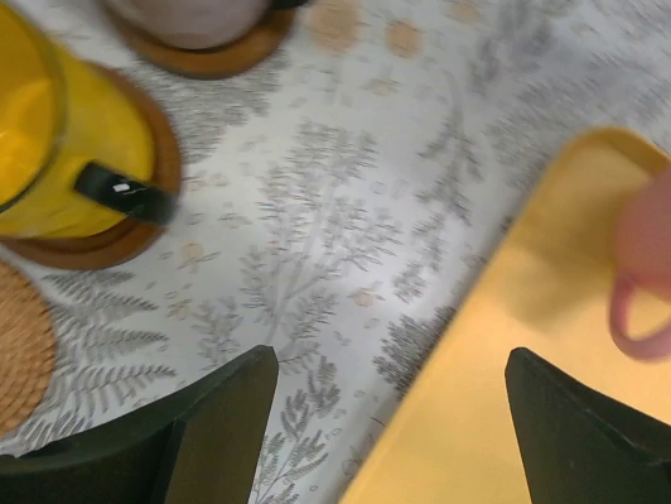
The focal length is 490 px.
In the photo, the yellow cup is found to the left of the gripper.
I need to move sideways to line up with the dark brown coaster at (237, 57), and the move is 8 centimeters left.
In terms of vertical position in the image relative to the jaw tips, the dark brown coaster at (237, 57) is further up.
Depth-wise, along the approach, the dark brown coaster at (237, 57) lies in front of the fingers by 18 centimeters.
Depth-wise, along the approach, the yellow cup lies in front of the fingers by 7 centimeters.
